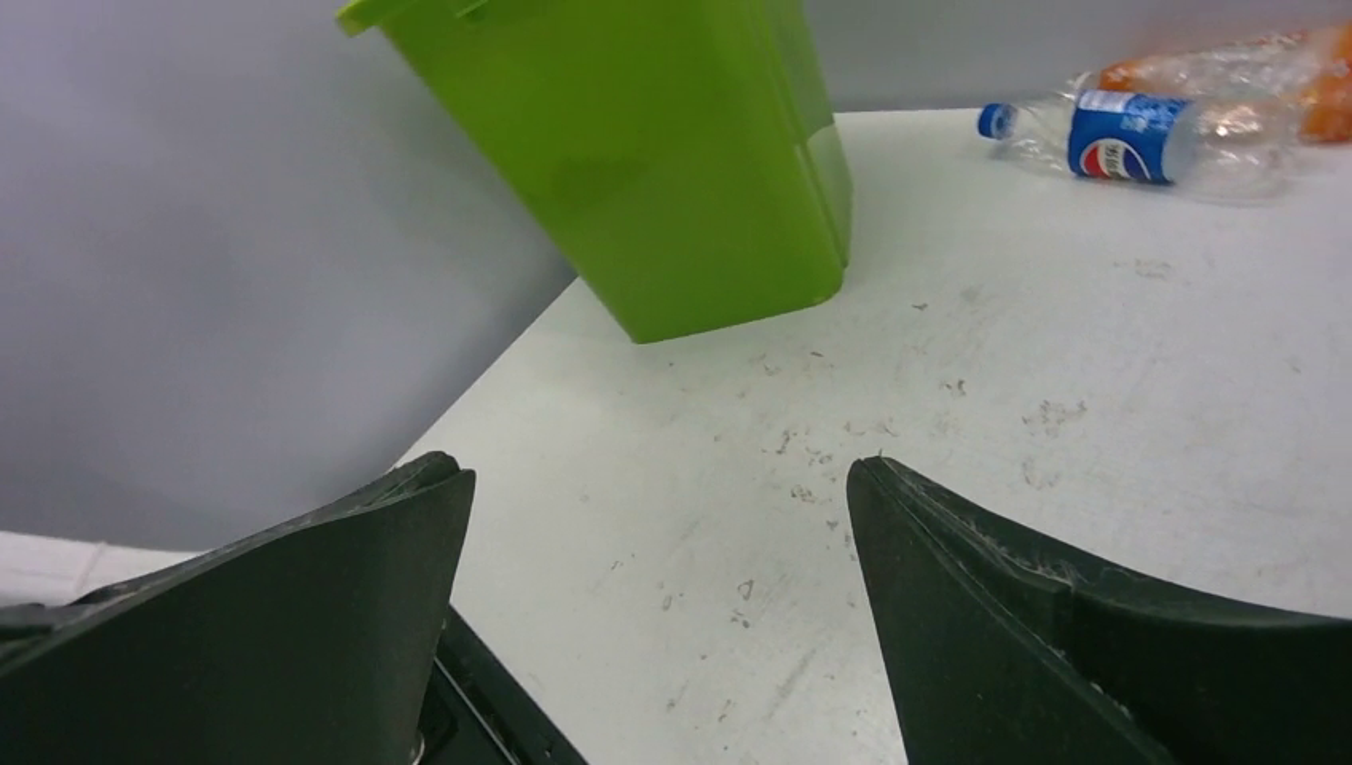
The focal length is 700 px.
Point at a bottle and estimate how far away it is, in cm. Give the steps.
Location: (1209, 147)
Opposite edges: (1134, 180), (1139, 94)
Size in pixels = √((1139 − 1134)² + (180 − 94)²) = 86 px
Physical size ≈ 6.3 cm
Depth = focal length × physical size / size in pixels = 700 × 6.3 / 86 = 51.3 cm
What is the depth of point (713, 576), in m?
0.48
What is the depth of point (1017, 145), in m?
0.62
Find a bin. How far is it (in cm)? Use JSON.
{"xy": [640, 107], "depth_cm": 50.0}
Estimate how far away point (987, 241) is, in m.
0.58
